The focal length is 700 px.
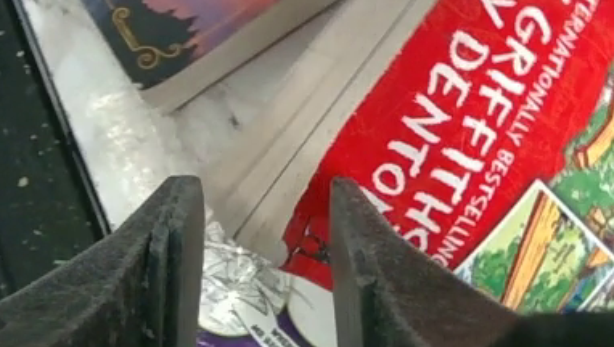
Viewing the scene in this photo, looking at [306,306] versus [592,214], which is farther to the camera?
[306,306]

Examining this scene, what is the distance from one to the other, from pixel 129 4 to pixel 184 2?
0.075 ft

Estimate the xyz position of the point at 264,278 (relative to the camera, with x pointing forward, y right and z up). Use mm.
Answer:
(252, -15, -37)

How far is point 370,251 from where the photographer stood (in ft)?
0.359

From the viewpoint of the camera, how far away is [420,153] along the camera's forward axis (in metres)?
0.145

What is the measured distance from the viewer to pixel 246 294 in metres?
0.251

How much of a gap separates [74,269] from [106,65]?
0.224m

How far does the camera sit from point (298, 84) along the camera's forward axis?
14.8 centimetres

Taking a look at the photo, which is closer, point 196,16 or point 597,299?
point 597,299

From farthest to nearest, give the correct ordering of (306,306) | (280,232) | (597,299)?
(306,306) > (597,299) > (280,232)

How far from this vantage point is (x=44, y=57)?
31.2cm

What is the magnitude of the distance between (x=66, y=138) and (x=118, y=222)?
205mm

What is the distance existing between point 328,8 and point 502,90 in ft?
0.546

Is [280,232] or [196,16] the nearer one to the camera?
[280,232]

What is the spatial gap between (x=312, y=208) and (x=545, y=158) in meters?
0.054

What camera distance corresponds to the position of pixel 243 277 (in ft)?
0.827

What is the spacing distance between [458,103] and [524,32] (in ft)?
0.068

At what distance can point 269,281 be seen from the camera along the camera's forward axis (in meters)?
0.252

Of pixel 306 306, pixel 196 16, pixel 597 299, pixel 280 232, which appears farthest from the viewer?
pixel 196 16

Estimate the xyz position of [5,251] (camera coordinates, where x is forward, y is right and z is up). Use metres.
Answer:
(0.298, -0.129, -0.033)

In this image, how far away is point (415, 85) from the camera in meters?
0.142

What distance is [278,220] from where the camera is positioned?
14.5cm

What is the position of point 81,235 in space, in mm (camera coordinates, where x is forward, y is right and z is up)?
(298, -96, -26)
